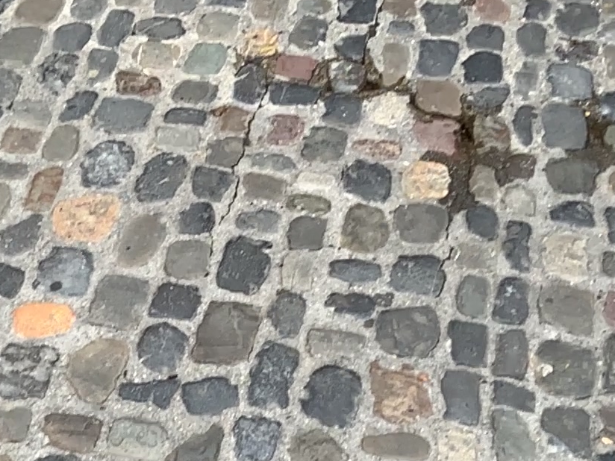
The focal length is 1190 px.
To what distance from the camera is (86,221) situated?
2094 mm

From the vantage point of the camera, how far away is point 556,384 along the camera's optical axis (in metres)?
1.87

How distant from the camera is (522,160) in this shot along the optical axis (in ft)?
7.44

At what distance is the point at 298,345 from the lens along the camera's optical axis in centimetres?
190

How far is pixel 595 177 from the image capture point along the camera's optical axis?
7.36ft

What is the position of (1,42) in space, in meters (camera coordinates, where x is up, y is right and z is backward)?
(0.40, -0.64, -2.49)

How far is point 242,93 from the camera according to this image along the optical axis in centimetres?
239

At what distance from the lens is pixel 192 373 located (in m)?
1.85

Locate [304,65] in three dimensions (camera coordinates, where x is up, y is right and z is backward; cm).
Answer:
(34, -1, -246)

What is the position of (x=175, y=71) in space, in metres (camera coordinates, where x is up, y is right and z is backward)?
(0.33, -0.27, -2.44)

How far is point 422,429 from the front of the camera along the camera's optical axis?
1797 mm

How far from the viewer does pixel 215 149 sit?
7.41ft
